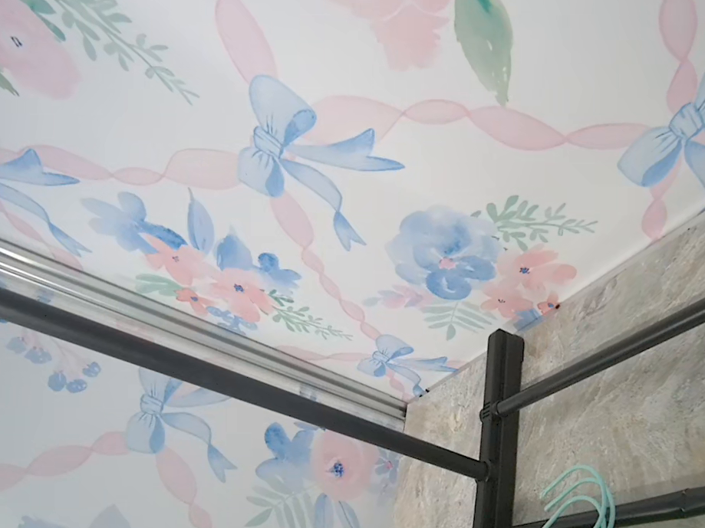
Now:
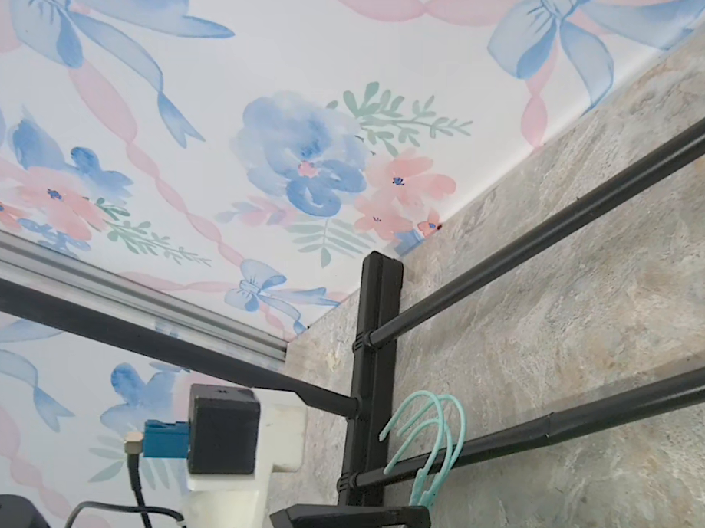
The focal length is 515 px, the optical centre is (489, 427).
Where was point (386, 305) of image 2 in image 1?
[510, 377]
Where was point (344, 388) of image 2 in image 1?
[470, 450]
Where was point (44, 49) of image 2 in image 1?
[255, 185]
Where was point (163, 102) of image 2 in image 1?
[338, 218]
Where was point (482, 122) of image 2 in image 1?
[606, 221]
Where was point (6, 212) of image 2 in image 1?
[199, 302]
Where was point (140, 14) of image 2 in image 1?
[335, 157]
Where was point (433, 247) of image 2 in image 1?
[554, 326]
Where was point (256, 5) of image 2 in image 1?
[427, 146]
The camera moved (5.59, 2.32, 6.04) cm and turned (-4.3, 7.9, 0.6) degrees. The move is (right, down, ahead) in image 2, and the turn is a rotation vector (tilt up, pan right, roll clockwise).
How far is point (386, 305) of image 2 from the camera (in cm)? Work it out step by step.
Same point in image 1: (510, 377)
Lens distortion: small, but non-square pixels can throw off triangulation
Depth ≈ 60.9 cm
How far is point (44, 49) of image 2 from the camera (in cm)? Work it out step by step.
Same point in image 1: (255, 185)
Lens distortion: small, but non-square pixels can throw off triangulation
Depth ≈ 45.9 cm
